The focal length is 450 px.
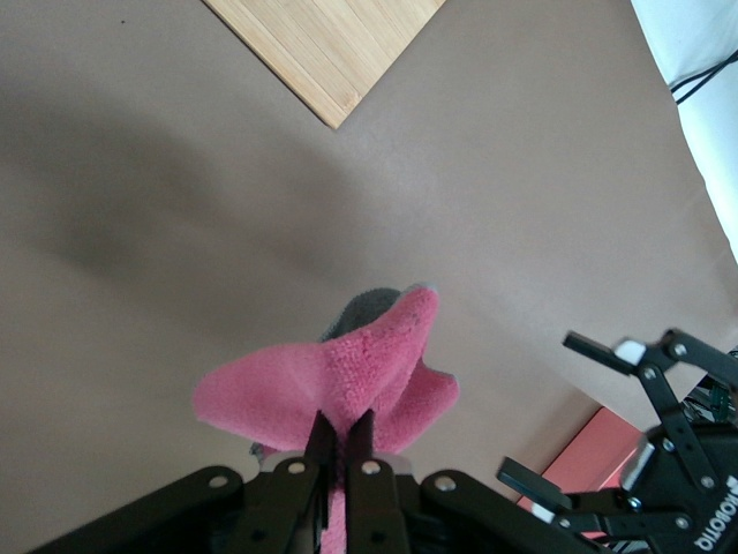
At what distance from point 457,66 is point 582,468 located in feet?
2.207

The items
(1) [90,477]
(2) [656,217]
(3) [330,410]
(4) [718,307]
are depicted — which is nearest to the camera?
(3) [330,410]

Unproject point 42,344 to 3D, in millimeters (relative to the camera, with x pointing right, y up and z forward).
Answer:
(-316, -60, 424)

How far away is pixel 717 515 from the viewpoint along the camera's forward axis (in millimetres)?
263

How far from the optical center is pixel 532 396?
2.618ft

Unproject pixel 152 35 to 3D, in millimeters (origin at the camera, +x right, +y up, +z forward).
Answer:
(-178, 200, 359)

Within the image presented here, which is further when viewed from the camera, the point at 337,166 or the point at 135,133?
the point at 337,166

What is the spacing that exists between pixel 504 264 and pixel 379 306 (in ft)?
1.521

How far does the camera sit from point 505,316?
669mm

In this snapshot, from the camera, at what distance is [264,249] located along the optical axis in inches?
18.70

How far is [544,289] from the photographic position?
26.79 inches

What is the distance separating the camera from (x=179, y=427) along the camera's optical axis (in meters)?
0.520

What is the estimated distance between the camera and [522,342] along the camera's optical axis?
713 mm

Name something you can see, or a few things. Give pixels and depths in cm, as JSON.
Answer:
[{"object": "cloth", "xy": [347, 374], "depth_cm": 14.9}]

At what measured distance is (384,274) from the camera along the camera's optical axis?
1.799 feet

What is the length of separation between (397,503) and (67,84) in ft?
1.338

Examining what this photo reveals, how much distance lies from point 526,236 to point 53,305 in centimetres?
55.7

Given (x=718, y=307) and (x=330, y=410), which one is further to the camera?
(x=718, y=307)
